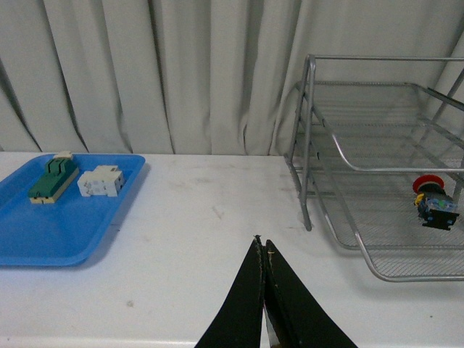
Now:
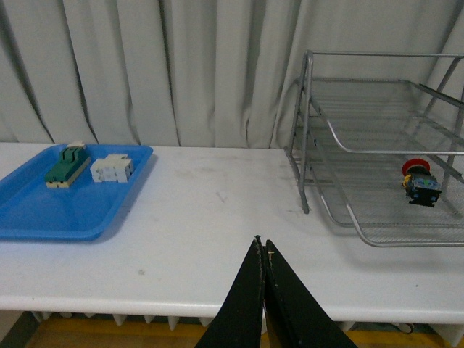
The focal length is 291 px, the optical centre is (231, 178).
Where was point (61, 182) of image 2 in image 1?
[46, 197]
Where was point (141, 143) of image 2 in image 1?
[133, 151]
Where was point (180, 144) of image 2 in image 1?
[174, 152]
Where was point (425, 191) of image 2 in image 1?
[440, 213]
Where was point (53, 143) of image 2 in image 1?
[40, 152]
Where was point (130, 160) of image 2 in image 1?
[120, 172]
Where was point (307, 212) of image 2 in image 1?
[309, 228]
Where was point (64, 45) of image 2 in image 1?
[46, 49]
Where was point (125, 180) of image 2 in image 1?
[114, 194]
